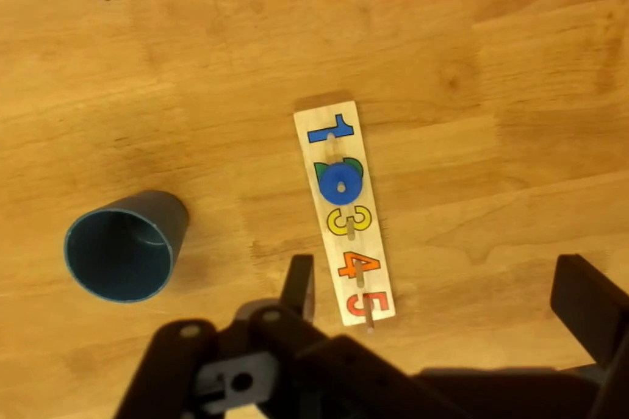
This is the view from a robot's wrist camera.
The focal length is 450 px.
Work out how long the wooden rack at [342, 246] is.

About 8.1 in, I think.

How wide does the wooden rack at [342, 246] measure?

2.1 in

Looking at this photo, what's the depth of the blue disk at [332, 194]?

Close to 15.1 in.

